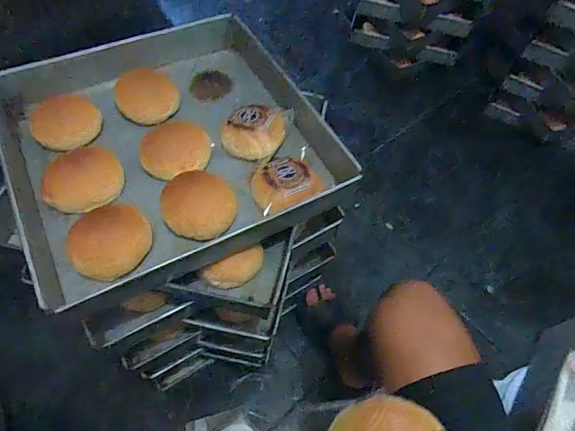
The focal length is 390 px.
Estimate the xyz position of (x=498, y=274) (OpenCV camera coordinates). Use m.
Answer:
(0.559, 0.157, 1.045)

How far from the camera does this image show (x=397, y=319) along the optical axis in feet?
1.53

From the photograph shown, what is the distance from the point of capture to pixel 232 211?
1.742 ft

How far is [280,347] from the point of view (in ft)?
3.02

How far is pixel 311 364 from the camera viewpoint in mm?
921

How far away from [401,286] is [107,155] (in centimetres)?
43.6

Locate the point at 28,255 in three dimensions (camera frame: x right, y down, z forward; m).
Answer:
(-0.282, 0.043, 0.429)

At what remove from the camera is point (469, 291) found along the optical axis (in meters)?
1.09

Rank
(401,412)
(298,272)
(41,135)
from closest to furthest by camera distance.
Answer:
(401,412) → (41,135) → (298,272)

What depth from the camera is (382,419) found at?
0.30 m

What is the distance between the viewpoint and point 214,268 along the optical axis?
543 millimetres

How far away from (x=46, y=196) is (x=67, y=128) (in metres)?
0.13

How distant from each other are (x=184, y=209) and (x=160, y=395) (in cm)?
54.8

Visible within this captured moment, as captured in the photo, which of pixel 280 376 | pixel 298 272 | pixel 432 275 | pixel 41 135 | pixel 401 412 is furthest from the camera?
pixel 432 275

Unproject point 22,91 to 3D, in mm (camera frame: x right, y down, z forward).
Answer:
(-410, -192, 610)

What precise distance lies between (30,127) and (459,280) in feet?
3.49

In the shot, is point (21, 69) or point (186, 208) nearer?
point (186, 208)

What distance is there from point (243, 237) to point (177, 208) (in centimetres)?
9.6

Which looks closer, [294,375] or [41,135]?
[41,135]

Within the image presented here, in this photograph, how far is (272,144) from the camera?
1.942 ft

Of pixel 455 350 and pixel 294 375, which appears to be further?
pixel 294 375

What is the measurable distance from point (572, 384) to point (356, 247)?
63.2 cm

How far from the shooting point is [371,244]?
45.93 inches
